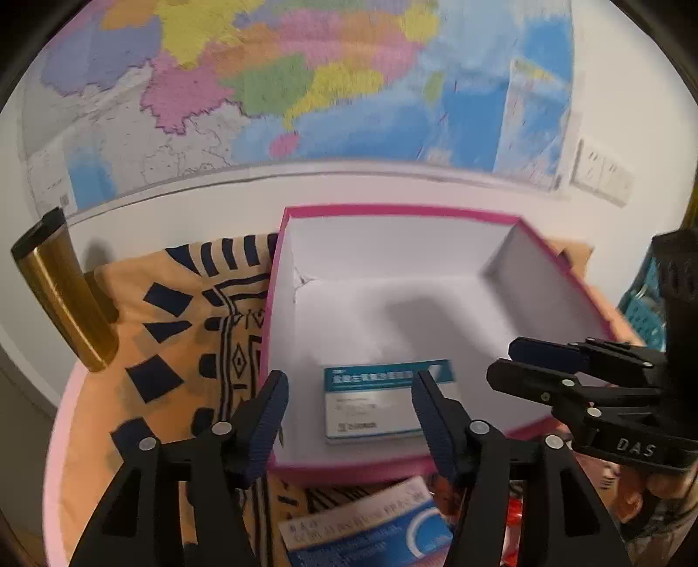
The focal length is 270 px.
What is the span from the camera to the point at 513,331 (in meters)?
0.288

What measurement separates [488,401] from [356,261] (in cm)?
21.3

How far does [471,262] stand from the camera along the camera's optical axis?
335mm

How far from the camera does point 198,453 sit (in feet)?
0.197

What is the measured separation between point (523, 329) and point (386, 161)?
26.8 cm

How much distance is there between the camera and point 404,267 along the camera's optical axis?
1.081ft

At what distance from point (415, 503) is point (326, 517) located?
2.43 inches

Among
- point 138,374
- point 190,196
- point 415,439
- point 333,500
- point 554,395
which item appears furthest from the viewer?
point 190,196

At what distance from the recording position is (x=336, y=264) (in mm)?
315

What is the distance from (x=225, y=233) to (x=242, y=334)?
5.55 inches

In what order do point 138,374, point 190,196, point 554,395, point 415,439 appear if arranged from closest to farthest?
point 554,395
point 415,439
point 138,374
point 190,196

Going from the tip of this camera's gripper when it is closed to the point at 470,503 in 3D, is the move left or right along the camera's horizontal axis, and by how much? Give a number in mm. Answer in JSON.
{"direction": "right", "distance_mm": 29}

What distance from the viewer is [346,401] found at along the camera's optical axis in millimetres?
208

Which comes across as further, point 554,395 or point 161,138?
point 161,138

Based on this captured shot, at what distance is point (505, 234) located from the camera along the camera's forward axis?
0.304 metres

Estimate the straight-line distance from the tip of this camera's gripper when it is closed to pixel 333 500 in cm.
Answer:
11.9

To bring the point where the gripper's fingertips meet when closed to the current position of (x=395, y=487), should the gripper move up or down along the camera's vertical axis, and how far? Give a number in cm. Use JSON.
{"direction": "down", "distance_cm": 9.2}

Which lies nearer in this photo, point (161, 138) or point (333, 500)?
point (333, 500)

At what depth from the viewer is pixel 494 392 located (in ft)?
0.765

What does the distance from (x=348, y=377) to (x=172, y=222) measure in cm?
30.5

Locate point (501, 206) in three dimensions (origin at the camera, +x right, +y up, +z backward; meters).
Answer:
(0.227, 0.150, -0.336)

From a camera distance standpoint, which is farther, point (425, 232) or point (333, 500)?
point (425, 232)

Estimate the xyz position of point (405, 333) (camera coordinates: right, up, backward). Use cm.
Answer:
(5.9, -2.8, -28.4)

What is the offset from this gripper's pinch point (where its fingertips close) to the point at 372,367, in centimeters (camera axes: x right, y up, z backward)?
(2.0, -1.8, -10.0)

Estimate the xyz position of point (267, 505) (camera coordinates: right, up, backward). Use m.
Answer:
(-0.064, -0.153, -0.158)

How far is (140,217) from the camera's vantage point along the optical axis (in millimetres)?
276

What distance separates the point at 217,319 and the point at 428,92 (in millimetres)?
369
